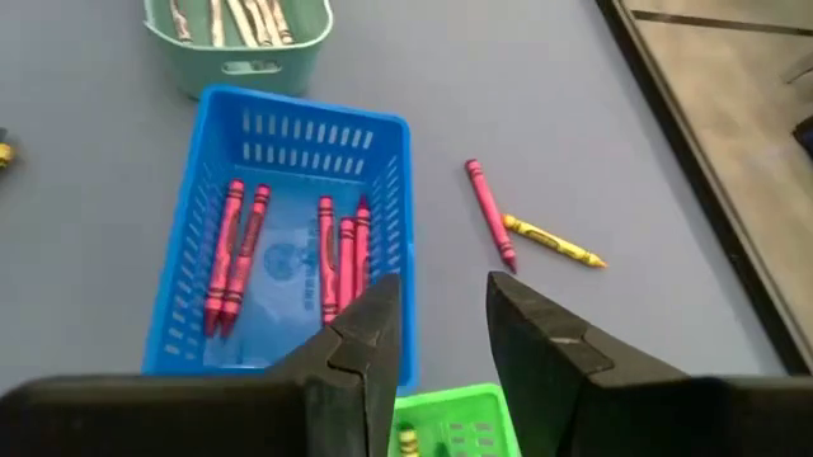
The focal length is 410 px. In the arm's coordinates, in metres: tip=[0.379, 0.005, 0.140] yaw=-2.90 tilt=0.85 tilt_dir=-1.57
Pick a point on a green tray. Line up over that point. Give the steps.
Green tray: at (452, 425)
Going straight down, the gripper lands at: (354, 367)
Error right in the picture ≈ 0.052 m
Error up in the picture ≈ -0.029 m
Picture right, in the arm's axes = (cos(yaw), sin(yaw)) = (cos(-2.90), sin(-2.90)) = (-0.971, -0.239)
Picture up, in the arm's axes = (-sin(yaw), cos(yaw)) = (0.239, -0.971)
Move = error right · picture right + error up · picture up = 0.052 · (-0.971, -0.239) + (-0.029) · (0.239, -0.971) = (-0.057, 0.016) m
Goal = tip + move = (0.379, 0.005) + (-0.057, 0.016) = (0.322, 0.021) m
Distance to move = √((-0.057)² + 0.016²) = 0.059 m
Lined up before the move (within 0.02 m)? 0.059 ≥ 0.02, so no
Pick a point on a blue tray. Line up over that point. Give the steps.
Blue tray: at (202, 229)
Going straight down, the gripper lands at: (354, 367)
Error right in the picture ≈ -0.087 m
Error up in the picture ≈ 0.061 m
Picture right, in the arm's axes = (cos(yaw), sin(yaw)) = (cos(-2.90), sin(-2.90)) = (-0.971, -0.239)
Picture up, in the arm's axes = (-sin(yaw), cos(yaw)) = (0.239, -0.971)
Move = error right · picture right + error up · picture up = -0.087 · (-0.971, -0.239) + 0.061 · (0.239, -0.971) = (0.099, -0.038) m
Goal = tip + move = (0.379, 0.005) + (0.099, -0.038) = (0.478, -0.033) m
Distance to move = √(0.099² + (-0.038)²) = 0.106 m
Lined up before the move (within 0.02 m)? 0.106 ≥ 0.02, so no
